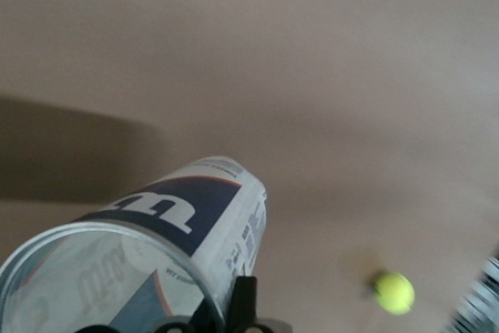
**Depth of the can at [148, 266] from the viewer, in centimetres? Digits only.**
20.9

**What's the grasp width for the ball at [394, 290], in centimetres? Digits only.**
6.5

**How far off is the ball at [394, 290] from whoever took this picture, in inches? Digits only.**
29.4

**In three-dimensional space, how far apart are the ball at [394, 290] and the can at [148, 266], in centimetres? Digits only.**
63.7

